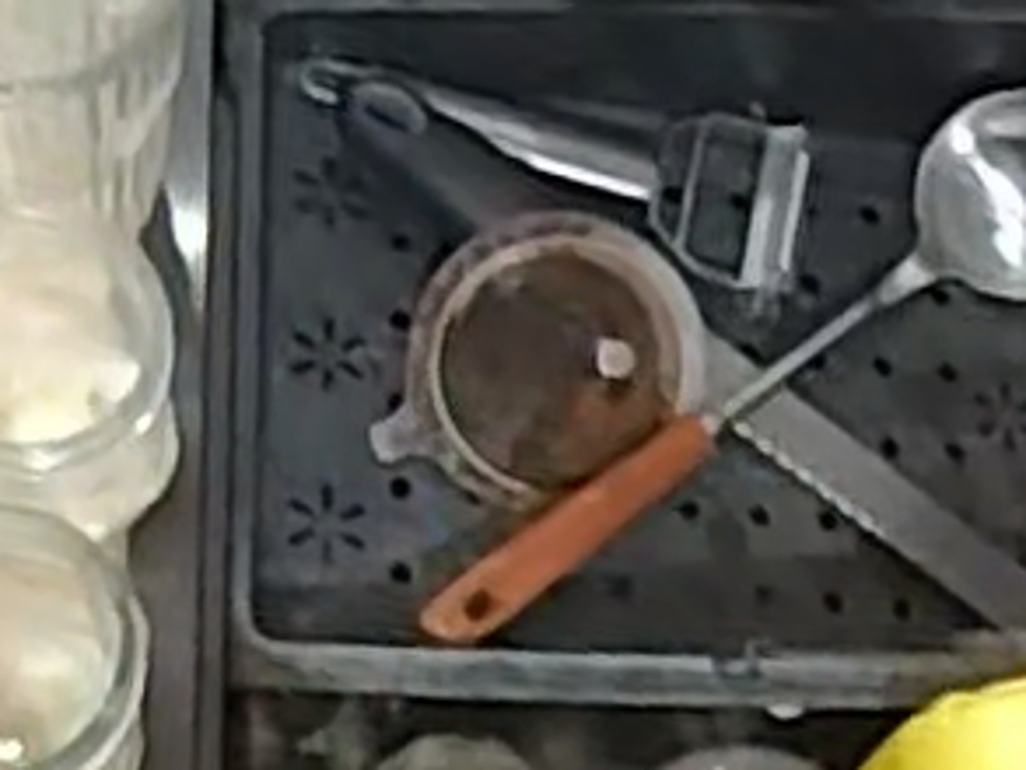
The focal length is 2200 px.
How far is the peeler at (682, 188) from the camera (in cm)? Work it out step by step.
Edges: (296, 85), (814, 162)
Real size ~ 17.9 cm
Size in pixels = sqrt((814 - 296)**2 + (162 - 85)**2) = 524 px
Depth = focal length * real size / size in pixels = 2200 * 17.9 / 524 = 75.2 cm
